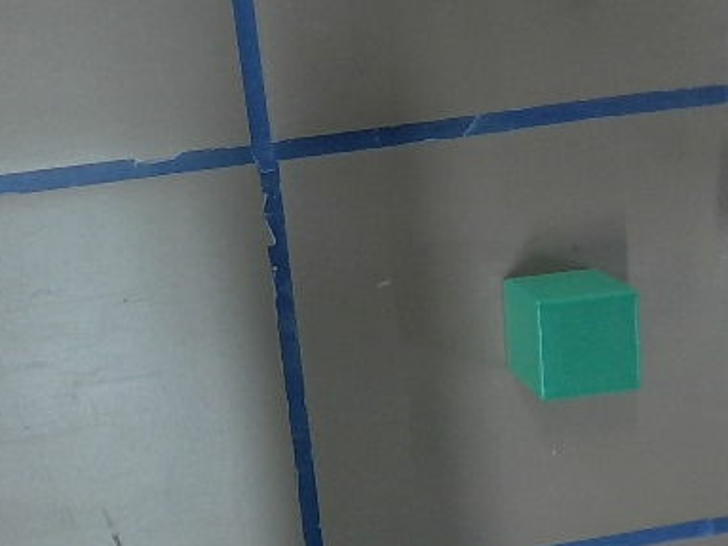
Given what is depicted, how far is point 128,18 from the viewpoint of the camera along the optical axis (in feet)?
1.311

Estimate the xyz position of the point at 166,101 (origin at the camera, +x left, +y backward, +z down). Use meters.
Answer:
(0.094, -0.411, -0.081)

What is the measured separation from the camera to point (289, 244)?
436 millimetres

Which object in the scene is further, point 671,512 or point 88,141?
point 671,512

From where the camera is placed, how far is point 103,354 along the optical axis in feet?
1.417

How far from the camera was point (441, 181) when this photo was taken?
0.442 metres

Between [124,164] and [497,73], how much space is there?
18.6cm

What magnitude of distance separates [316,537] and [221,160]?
8.15 inches

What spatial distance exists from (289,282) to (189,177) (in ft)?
0.237

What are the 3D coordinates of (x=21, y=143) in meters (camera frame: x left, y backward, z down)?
(0.161, -0.403, -0.061)

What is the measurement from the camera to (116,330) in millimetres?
430

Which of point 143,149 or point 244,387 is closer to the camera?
point 143,149

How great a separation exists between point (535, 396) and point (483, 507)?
0.219 ft

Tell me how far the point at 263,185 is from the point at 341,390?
11.4 cm

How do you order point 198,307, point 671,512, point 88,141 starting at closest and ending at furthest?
1. point 88,141
2. point 198,307
3. point 671,512

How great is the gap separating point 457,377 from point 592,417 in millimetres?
78

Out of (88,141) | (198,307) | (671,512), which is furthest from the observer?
(671,512)

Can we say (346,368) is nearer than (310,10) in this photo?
No

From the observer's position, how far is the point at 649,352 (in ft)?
1.579

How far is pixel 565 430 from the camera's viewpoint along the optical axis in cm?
48.3

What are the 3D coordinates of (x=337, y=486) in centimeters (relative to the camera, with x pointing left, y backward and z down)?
(1.4, -46.8, 11.3)

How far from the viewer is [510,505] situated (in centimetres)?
48.8

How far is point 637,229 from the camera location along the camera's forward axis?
46.5cm
